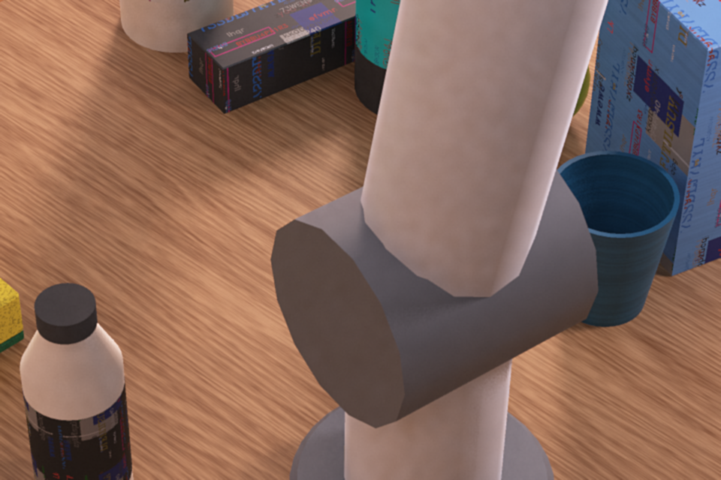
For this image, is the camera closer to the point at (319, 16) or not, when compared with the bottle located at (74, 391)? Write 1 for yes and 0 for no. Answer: 0
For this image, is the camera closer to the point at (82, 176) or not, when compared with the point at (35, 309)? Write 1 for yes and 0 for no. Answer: 0
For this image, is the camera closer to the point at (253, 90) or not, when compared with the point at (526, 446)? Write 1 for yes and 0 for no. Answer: 0
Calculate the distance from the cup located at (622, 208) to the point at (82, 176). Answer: 1.1 feet
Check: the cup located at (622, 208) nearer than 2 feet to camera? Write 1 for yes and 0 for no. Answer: 0
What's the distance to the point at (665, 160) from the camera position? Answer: 4.1 feet
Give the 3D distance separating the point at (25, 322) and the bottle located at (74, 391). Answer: 0.6 feet
